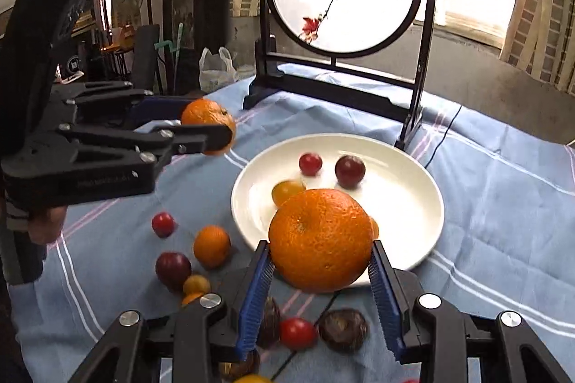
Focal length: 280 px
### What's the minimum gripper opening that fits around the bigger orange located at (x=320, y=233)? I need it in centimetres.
4

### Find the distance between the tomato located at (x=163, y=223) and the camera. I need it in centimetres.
30

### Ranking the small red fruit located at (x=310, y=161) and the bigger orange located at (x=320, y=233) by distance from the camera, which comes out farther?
small red fruit

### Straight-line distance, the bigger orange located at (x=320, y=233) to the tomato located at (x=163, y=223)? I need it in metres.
0.27

